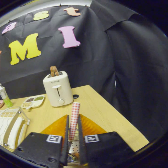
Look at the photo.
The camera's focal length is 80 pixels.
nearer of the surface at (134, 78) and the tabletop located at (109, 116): The tabletop located at (109, 116)
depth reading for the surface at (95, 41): 0.589 m
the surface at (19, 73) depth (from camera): 0.475 m
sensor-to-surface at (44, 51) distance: 0.500 m
